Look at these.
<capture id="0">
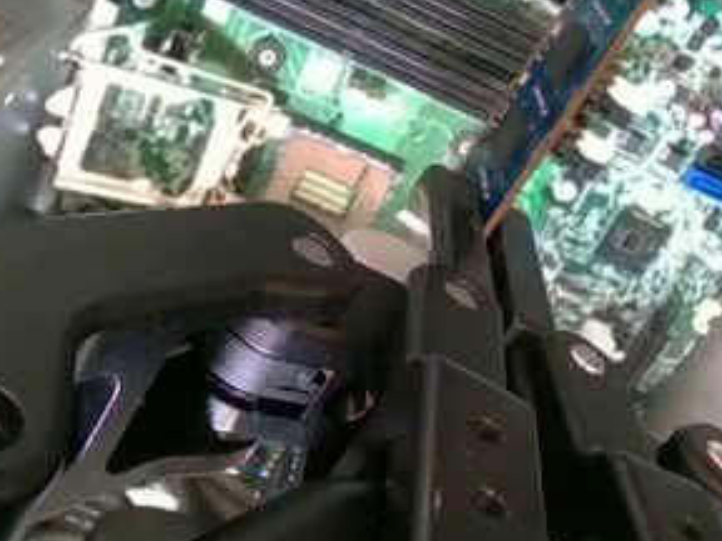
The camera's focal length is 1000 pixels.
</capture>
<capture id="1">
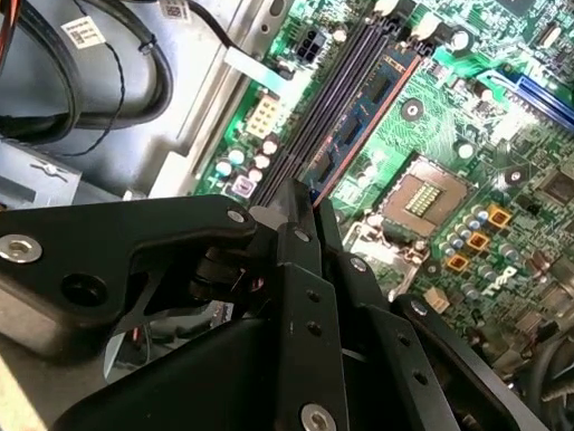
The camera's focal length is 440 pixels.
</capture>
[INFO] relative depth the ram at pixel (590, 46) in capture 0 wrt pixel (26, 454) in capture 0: 8.1 centimetres.
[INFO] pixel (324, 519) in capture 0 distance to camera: 8.3 centimetres.
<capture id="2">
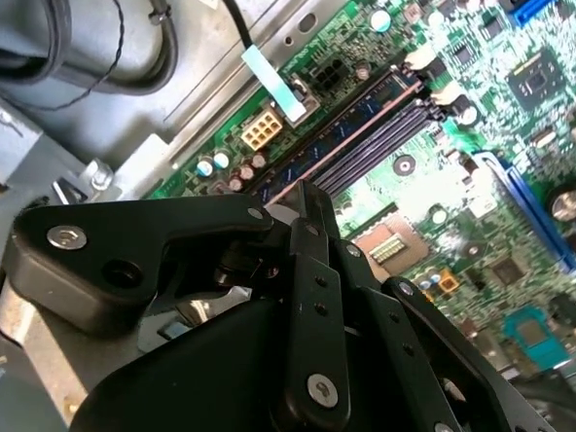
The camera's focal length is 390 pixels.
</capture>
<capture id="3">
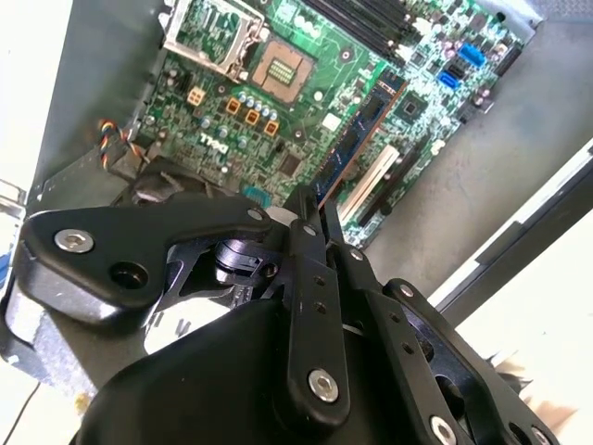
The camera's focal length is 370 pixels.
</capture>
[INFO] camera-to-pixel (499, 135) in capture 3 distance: 27.7 centimetres.
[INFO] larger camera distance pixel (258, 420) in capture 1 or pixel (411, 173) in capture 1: Pixel (411, 173) in capture 1.
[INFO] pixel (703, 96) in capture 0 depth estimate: 33.2 centimetres.
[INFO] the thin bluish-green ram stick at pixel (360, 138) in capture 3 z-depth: 14.7 centimetres.
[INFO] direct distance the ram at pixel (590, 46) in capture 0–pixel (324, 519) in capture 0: 9.6 centimetres.
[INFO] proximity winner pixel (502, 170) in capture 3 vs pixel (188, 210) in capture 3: Pixel (188, 210) in capture 3.
